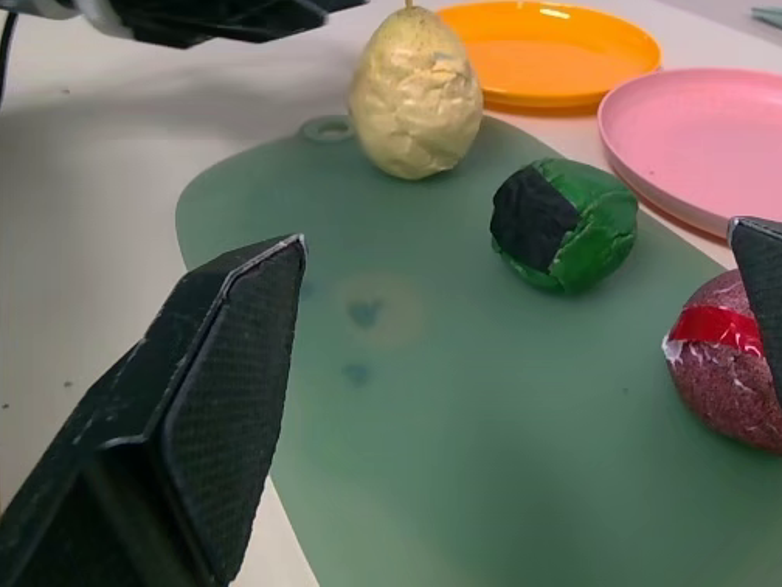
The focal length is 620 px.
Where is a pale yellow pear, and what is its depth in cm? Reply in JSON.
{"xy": [415, 98], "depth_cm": 29.7}
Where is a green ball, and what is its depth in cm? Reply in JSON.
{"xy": [564, 225], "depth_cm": 23.7}
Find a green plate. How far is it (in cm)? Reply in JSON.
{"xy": [491, 432], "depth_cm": 21.0}
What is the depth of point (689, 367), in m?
0.201
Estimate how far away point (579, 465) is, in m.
0.201
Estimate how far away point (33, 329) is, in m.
0.247
